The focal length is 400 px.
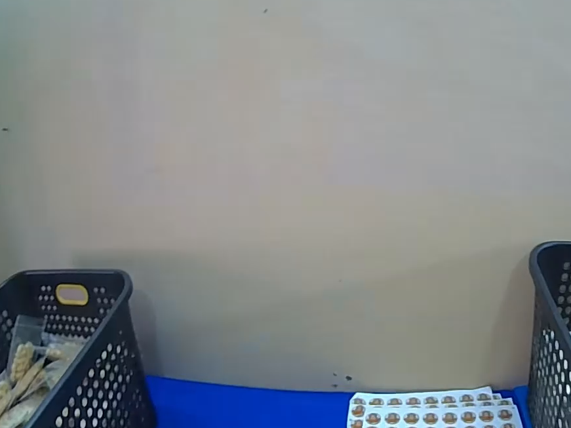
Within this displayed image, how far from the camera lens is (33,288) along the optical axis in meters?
0.822

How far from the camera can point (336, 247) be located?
0.727 m

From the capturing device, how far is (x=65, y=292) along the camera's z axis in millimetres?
779

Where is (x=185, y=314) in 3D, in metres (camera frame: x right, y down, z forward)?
(-0.225, 0.208, 0.842)

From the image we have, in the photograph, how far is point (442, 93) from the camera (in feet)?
1.999

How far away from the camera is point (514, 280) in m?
0.646

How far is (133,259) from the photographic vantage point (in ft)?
2.725

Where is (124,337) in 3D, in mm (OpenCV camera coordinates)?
(-304, 206, 666)

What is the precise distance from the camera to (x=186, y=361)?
88.7 centimetres

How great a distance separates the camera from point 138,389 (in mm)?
700

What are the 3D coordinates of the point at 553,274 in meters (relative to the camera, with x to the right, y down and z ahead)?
(0.463, 0.097, 0.585)

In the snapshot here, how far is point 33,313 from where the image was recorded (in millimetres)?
818
